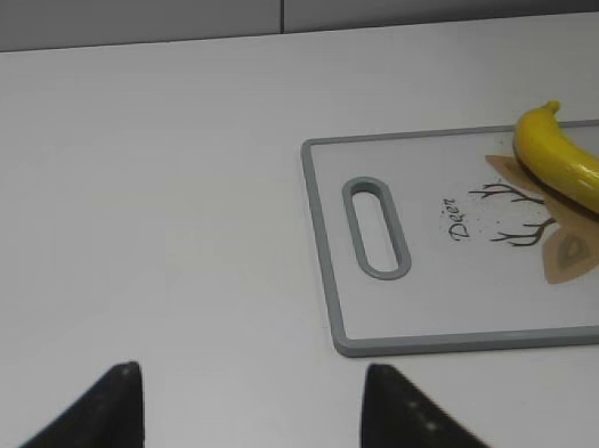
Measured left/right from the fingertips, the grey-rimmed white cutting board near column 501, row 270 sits 19 centimeters right.
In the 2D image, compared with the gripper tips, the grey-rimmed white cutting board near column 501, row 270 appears higher.
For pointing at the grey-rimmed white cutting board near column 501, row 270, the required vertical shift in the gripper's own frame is down.
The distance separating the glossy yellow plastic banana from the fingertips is 42 centimeters.
